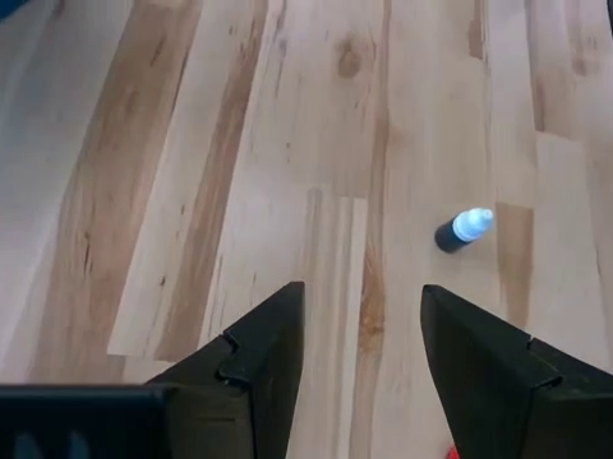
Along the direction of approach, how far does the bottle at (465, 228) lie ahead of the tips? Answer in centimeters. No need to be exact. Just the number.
14

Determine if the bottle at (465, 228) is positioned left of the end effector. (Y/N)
N

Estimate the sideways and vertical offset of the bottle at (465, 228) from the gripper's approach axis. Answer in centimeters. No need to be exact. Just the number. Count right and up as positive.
7, -3

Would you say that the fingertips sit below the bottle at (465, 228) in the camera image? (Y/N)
Y

